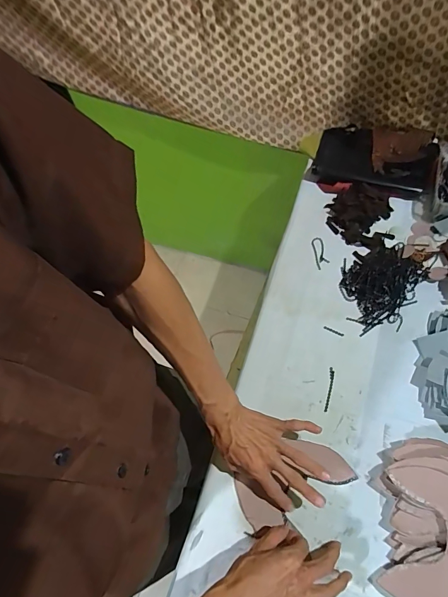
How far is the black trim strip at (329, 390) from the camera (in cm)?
61.4
